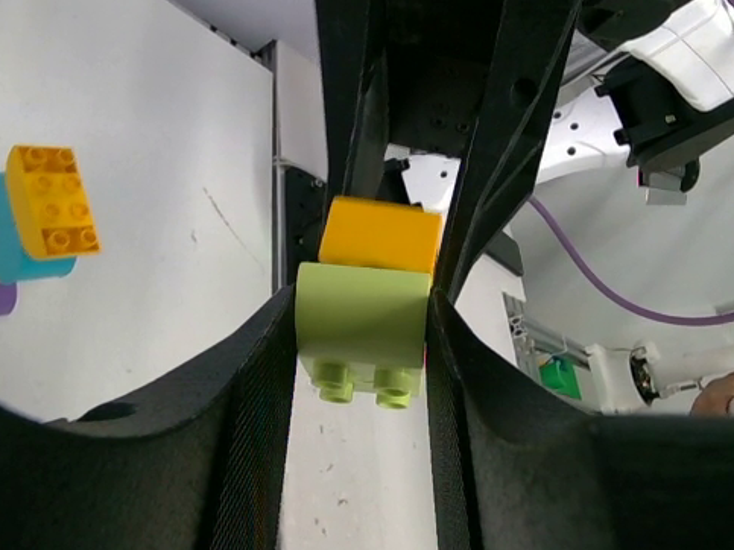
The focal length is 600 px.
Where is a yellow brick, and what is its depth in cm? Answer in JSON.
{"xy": [368, 233], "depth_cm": 15.8}
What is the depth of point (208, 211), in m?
0.55
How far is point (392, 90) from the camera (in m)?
0.22
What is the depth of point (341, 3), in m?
0.17
